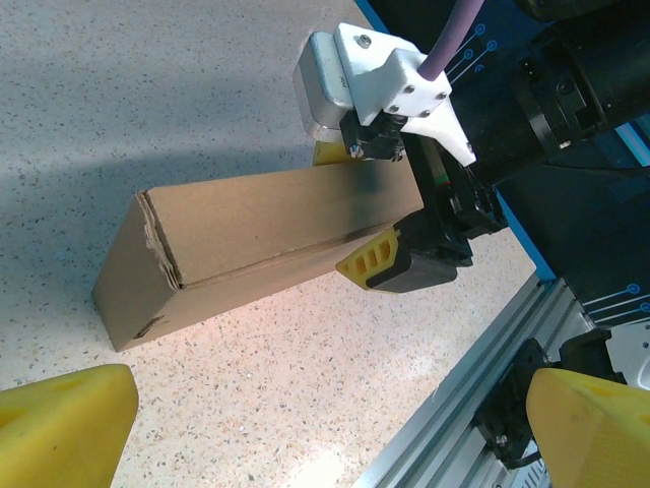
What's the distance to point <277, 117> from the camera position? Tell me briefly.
It's about 496 mm away.
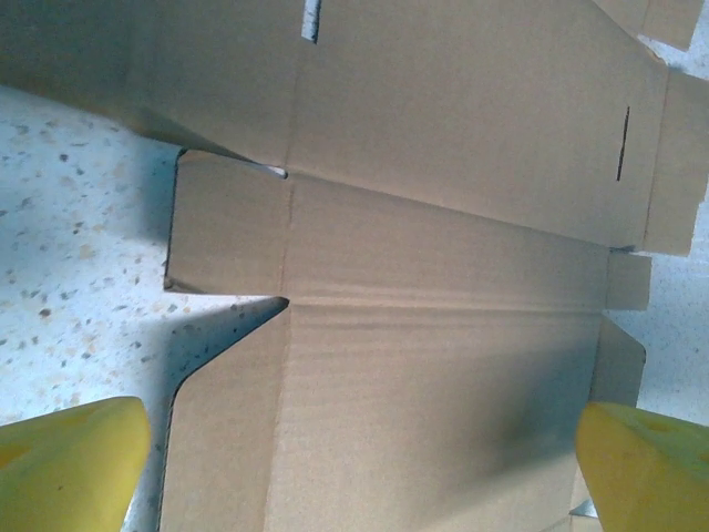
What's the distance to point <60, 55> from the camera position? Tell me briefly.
It's about 121 mm away.
